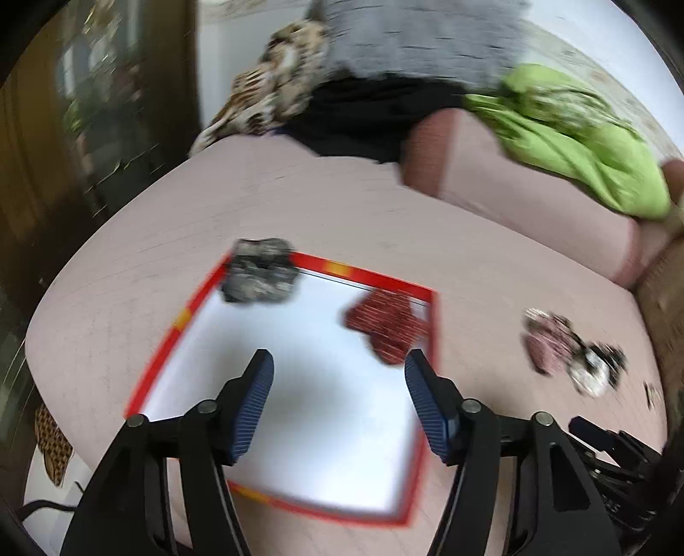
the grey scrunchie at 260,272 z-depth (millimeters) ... 271
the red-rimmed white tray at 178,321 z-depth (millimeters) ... 237
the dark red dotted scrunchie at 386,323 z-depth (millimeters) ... 264
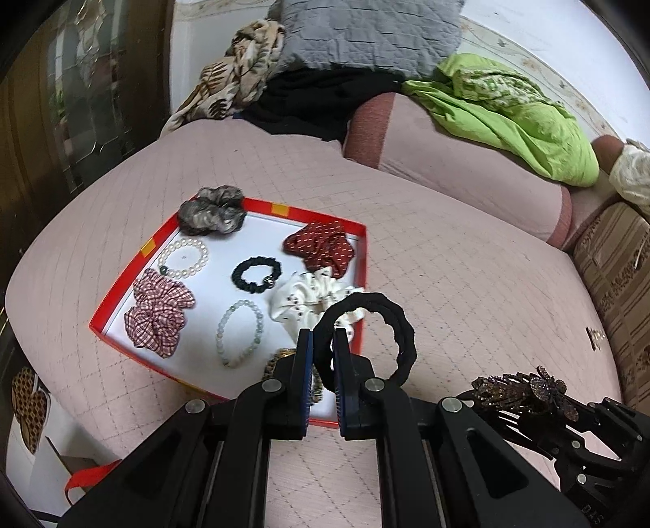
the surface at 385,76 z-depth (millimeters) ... 553
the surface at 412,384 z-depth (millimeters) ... 229
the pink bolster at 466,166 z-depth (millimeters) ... 544
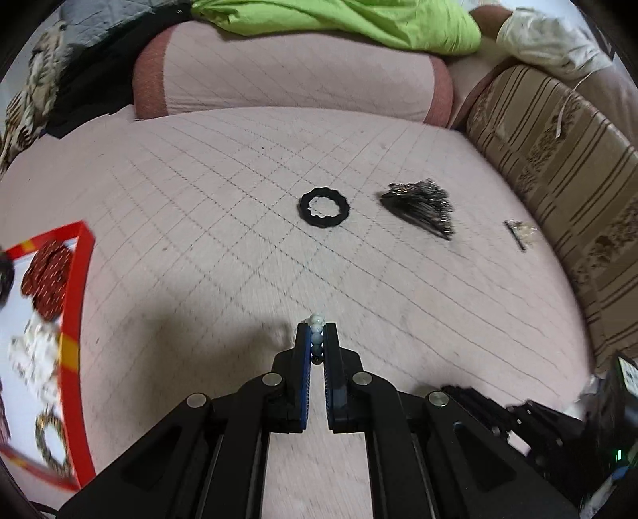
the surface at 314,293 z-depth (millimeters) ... 216
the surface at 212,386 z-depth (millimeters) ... 156
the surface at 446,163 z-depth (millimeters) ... 396
